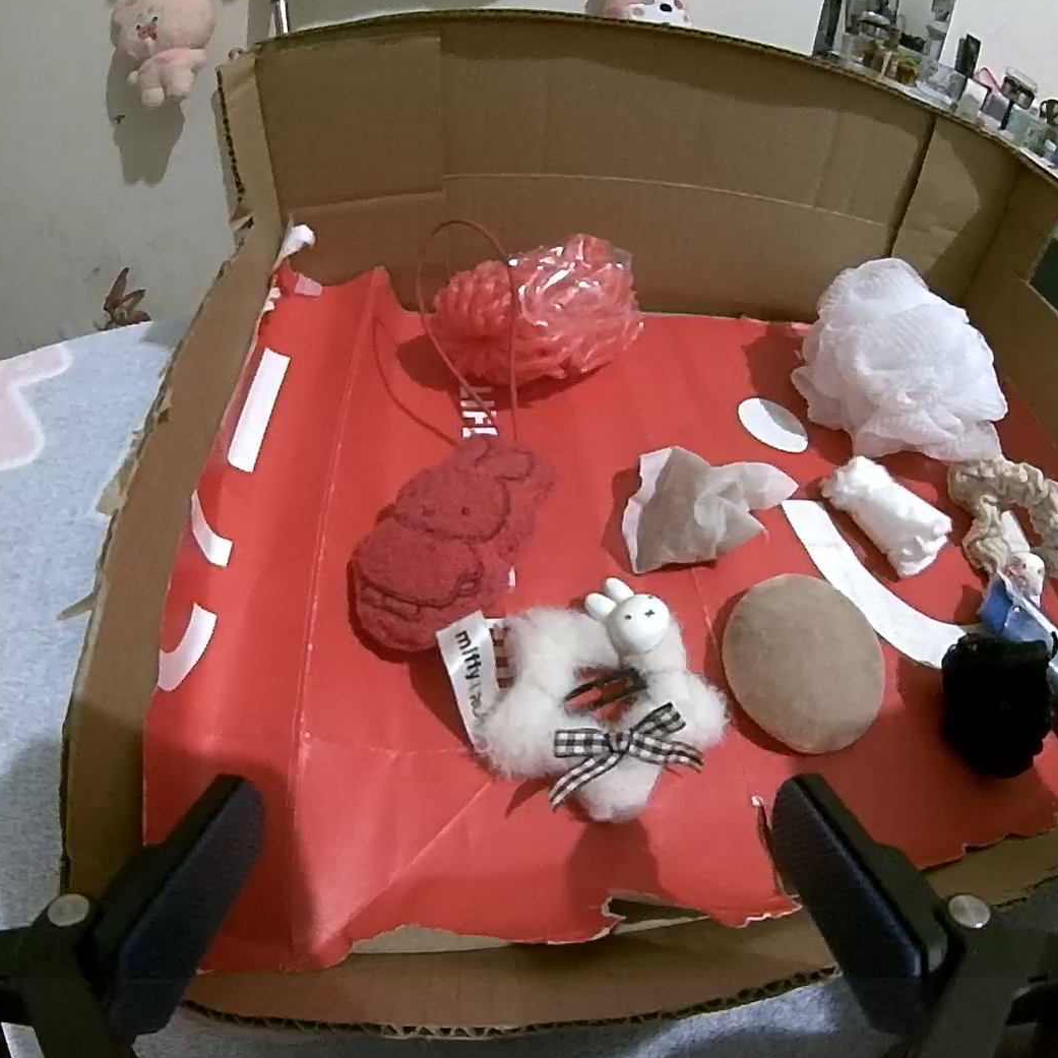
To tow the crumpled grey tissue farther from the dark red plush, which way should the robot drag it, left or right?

right

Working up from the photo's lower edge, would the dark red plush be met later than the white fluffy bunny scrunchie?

yes

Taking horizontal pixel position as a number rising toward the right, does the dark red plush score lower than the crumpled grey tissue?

yes

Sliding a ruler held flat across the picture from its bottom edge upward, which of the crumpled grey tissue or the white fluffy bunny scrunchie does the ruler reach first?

the white fluffy bunny scrunchie

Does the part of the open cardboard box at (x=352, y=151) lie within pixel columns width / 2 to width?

no

